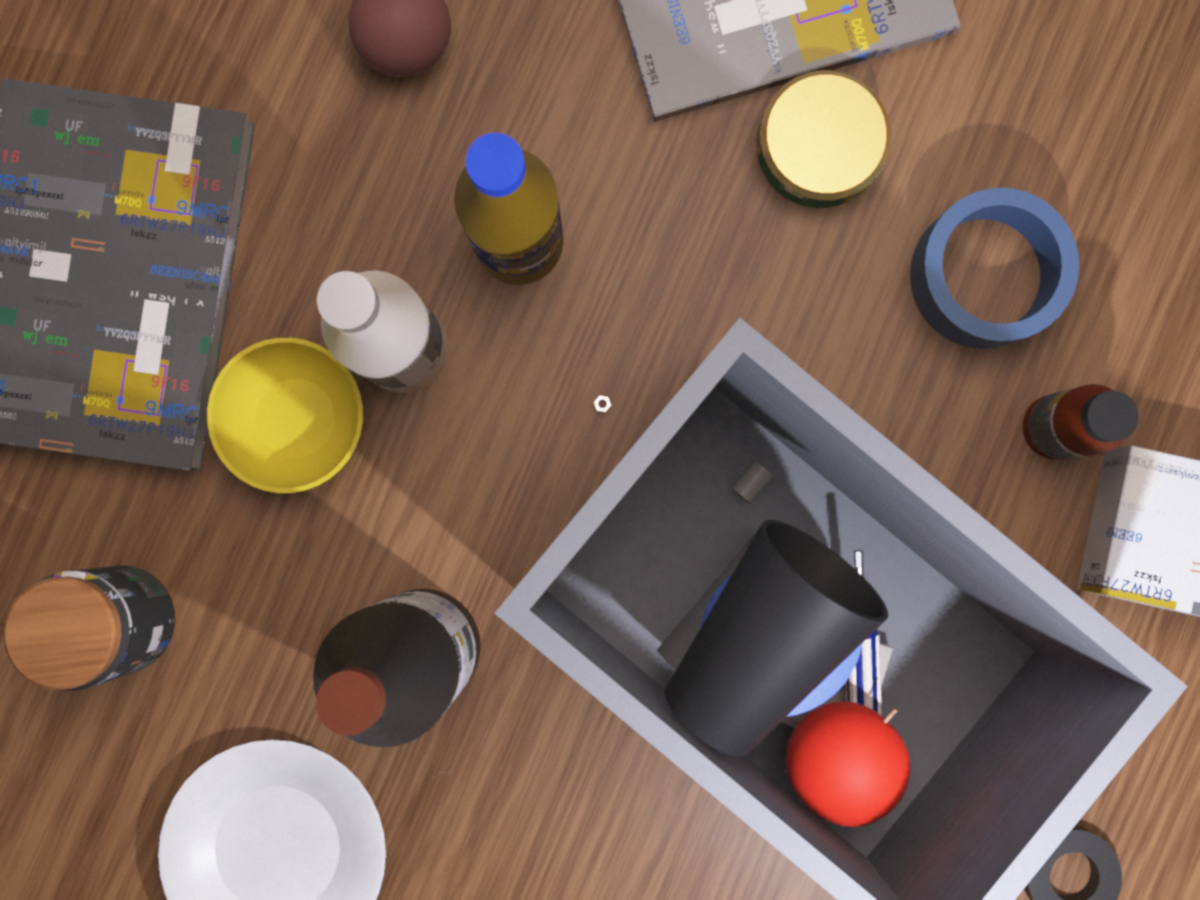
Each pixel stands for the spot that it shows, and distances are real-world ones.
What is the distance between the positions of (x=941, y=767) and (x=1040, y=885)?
0.314ft

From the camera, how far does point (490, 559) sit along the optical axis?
1016 millimetres

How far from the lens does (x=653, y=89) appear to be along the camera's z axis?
101.2cm

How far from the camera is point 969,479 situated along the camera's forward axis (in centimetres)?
101.8

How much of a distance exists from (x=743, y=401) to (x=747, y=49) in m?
0.24

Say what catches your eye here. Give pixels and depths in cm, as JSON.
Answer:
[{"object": "bottle", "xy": [1079, 422], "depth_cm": 92.1}]

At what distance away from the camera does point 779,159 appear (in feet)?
3.25

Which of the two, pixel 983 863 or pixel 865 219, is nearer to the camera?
pixel 983 863

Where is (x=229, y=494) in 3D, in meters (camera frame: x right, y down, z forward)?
(-0.246, 0.030, 1.018)

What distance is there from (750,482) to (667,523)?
6.2 cm

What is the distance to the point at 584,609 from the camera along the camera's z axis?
3.319ft

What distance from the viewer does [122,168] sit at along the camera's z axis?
1.00m

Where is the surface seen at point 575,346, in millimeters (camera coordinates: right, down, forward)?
(-16, -69, 1022)

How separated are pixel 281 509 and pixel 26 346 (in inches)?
7.63

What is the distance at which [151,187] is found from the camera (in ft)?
3.27

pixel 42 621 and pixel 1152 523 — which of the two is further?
pixel 1152 523

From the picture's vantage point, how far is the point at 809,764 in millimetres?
912

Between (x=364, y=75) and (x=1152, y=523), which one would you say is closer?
(x=1152, y=523)
